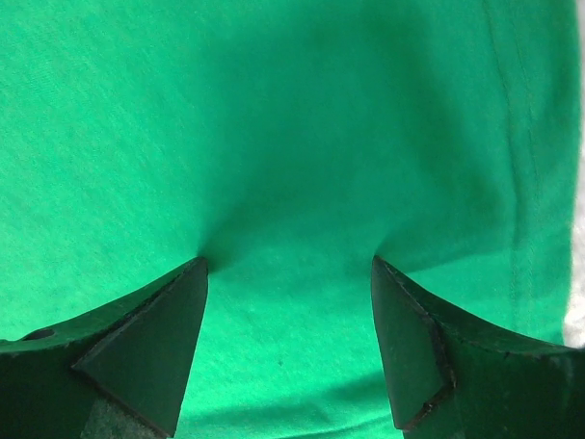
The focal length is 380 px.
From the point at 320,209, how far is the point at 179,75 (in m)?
0.061

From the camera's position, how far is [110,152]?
12.5 cm

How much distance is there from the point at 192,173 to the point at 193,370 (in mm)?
112

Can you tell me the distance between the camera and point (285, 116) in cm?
11.5

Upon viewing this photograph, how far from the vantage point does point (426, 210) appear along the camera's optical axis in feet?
0.435

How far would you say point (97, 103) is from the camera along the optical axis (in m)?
0.116

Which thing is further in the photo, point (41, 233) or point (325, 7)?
point (41, 233)

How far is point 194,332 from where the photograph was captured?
132 mm

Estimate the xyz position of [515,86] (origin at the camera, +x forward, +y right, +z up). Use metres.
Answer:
(0.108, 0.065, 0.039)

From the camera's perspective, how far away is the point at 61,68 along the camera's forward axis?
0.363 feet

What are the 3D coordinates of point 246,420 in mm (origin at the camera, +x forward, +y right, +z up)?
(211, -26, -112)

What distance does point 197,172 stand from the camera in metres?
0.127

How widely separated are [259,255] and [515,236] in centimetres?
9.6

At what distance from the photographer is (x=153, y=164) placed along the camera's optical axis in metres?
0.126

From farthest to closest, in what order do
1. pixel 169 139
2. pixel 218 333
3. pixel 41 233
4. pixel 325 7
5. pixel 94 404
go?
pixel 218 333, pixel 41 233, pixel 169 139, pixel 325 7, pixel 94 404

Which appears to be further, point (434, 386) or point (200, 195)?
point (200, 195)

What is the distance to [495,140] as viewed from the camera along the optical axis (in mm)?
117

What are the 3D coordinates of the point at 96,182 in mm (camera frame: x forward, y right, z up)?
(132, -68, 13)

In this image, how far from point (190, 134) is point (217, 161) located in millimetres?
12

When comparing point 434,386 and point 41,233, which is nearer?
point 434,386

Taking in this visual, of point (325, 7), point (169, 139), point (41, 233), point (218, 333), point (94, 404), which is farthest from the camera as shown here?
point (218, 333)

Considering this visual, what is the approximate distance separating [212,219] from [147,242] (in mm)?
29

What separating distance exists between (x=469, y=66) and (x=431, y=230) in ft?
0.188
